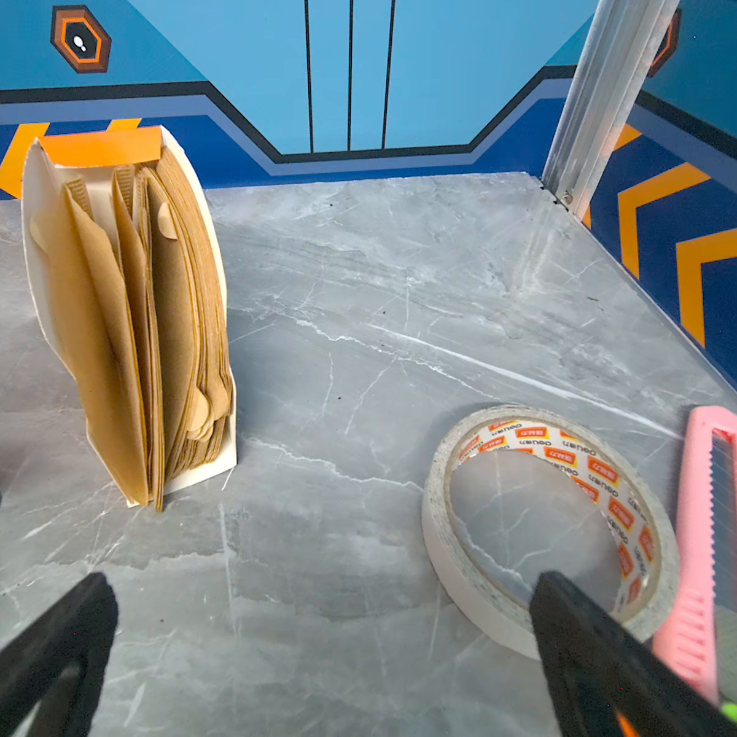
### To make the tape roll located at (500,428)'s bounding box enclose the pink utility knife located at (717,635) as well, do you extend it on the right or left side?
Right

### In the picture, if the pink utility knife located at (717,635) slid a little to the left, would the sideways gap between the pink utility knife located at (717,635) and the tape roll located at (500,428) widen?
No

